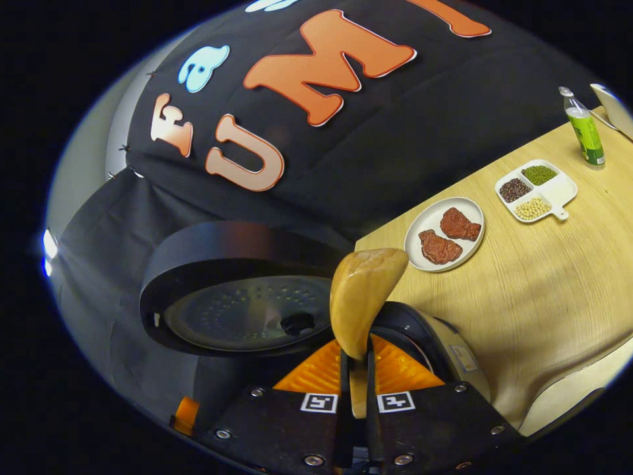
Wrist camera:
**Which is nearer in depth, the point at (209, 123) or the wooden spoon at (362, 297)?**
The wooden spoon at (362, 297)

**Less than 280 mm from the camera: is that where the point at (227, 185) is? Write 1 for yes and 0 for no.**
0

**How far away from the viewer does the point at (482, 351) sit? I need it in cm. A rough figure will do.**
20 cm

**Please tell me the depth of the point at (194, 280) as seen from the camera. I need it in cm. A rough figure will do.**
10 cm

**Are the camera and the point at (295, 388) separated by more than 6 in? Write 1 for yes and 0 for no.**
0

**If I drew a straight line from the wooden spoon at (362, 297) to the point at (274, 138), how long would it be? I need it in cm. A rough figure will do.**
56 cm

